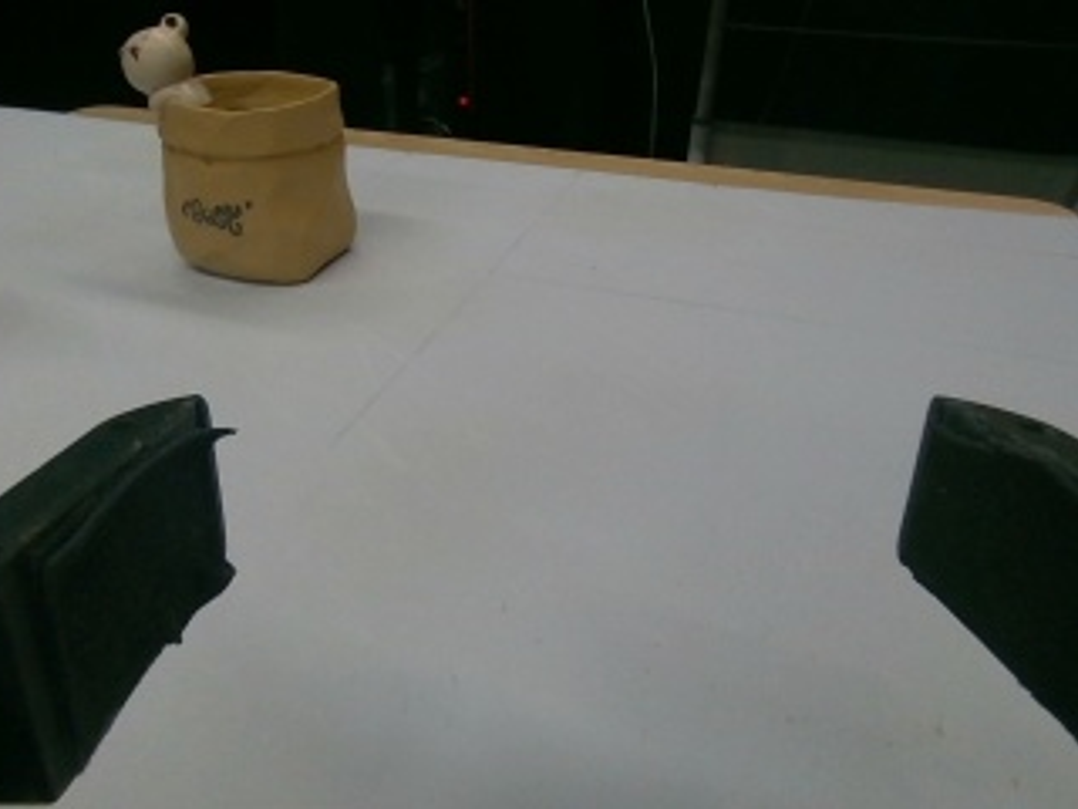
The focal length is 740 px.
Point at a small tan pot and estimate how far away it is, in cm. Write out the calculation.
Position in the image: (261, 217)
Edge pixels: (167, 185), (345, 171)
Size in the image = sqrt((345 - 167)**2 + (185 - 171)**2) = 179 px
Real size ~ 7.6 cm
Distance = focal length * real size / size in the image = 740 * 7.6 / 179 = 31.4 cm
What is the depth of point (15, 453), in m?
0.235
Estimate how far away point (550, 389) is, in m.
0.259
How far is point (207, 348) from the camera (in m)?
0.285
